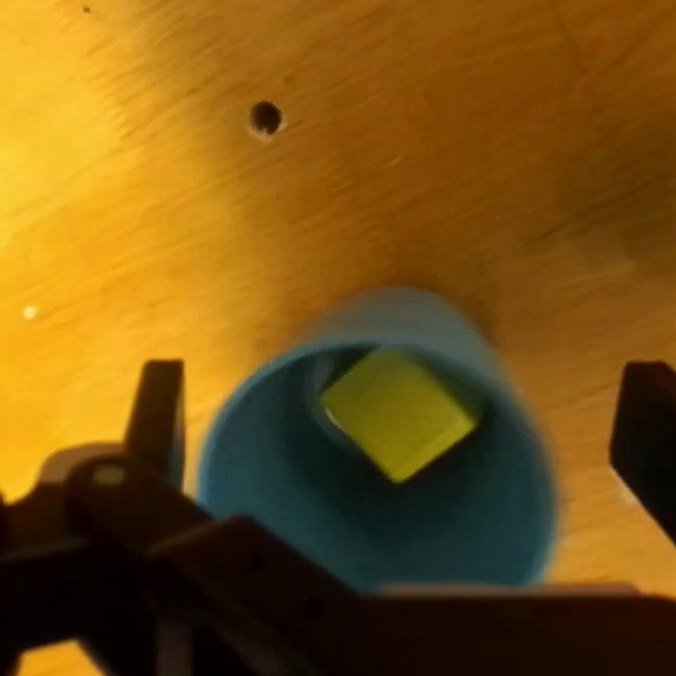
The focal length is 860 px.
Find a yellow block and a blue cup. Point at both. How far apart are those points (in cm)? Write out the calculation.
Yellow block: pixel (398, 412), depth ≈ 24.6 cm
Blue cup: pixel (252, 456), depth ≈ 24.9 cm
Gap in the image plane ≈ 4.4 cm
Depth gap = 24.9 - 24.6 = 0.3 cm
Total distance = sqrt(gap in the image plane^2 + depth gap^2) = sqrt(4.4^2 + 0.3^2) = 4.4 cm
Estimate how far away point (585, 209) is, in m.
0.23
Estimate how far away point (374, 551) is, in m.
0.25
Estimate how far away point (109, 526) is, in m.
0.10
